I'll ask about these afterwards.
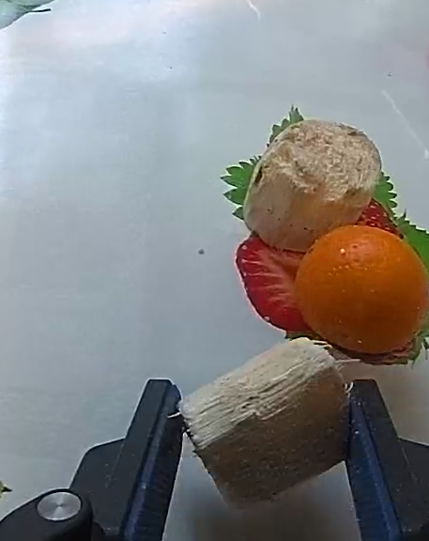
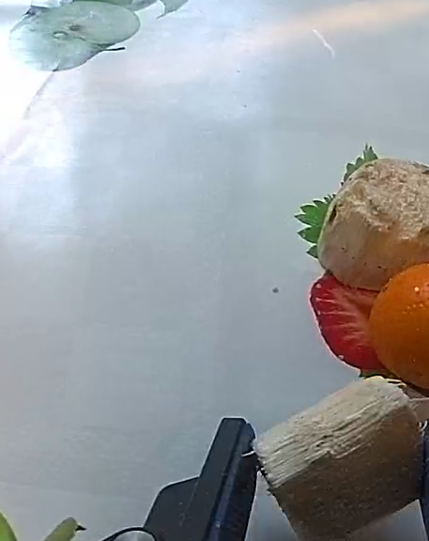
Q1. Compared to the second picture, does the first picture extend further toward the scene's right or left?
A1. Right.

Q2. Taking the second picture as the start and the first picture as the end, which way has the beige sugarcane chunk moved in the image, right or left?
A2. Left.

